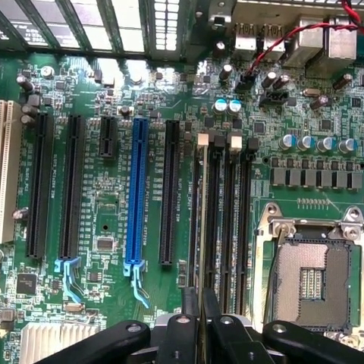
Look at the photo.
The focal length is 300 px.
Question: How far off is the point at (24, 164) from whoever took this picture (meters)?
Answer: In camera coordinates, the point at (24, 164) has a depth of 0.188 m.

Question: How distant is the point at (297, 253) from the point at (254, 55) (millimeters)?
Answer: The 3D distance between the point at (254, 55) and the point at (297, 253) comes to 132 mm.

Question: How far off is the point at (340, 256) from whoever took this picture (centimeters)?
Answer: The depth of the point at (340, 256) is 19.6 cm.

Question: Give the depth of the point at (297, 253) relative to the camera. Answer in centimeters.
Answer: The camera sees the point at (297, 253) at a depth of 19.4 cm.

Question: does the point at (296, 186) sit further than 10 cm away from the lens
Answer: Yep.

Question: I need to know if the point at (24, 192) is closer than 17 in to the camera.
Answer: Yep.

